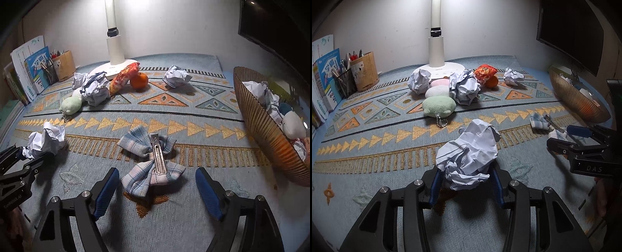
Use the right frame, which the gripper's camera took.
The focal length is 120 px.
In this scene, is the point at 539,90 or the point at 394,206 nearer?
the point at 394,206

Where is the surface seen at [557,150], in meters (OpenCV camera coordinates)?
(0.132, 0.030, 0.133)

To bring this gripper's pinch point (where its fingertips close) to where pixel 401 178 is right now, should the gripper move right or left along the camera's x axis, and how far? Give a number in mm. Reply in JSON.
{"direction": "left", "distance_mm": 75}

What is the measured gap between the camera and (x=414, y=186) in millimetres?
71

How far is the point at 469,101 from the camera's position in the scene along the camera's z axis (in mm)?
212

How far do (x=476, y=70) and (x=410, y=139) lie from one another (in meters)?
0.198

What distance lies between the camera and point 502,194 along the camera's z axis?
0.068 m

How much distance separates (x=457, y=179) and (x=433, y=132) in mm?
98

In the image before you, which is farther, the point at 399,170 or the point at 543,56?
the point at 543,56

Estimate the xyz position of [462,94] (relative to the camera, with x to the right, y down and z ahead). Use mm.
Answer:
(-6, -58, 194)

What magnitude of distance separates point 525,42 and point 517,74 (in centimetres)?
31.1

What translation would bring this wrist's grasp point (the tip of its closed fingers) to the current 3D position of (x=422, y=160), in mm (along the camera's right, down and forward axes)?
(-54, 3, 6)

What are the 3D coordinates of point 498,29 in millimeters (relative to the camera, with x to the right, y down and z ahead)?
(128, -390, 329)

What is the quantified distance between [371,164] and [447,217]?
0.404 ft

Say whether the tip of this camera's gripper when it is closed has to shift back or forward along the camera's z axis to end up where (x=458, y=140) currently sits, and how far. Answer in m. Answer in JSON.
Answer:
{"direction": "back", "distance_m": 0.022}

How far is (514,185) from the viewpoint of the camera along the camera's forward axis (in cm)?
7.1

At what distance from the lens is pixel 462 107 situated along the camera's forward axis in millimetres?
213

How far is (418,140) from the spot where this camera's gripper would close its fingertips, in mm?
74

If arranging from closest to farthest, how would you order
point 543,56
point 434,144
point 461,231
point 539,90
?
1. point 461,231
2. point 434,144
3. point 539,90
4. point 543,56

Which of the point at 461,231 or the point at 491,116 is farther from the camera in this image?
the point at 491,116

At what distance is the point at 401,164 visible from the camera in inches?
5.08

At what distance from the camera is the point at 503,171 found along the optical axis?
0.302 feet

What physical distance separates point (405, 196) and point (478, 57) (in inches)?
18.90

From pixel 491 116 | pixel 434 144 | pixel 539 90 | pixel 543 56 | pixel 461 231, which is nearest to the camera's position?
pixel 461 231

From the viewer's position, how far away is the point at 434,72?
29.3 centimetres

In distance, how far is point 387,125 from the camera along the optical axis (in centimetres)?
17.5

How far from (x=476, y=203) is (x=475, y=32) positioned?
0.487m
